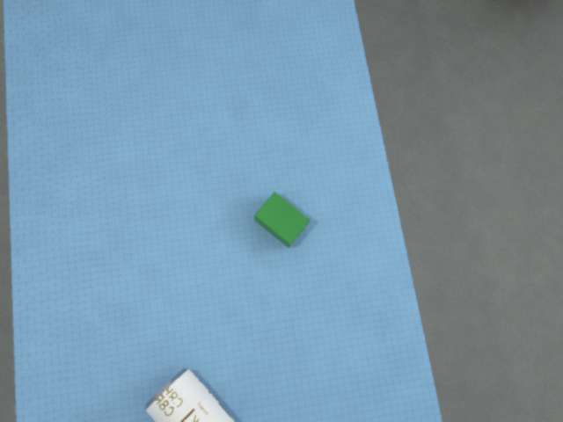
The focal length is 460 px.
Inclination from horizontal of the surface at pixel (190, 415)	12°
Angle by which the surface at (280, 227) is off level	0°
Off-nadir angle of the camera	13°
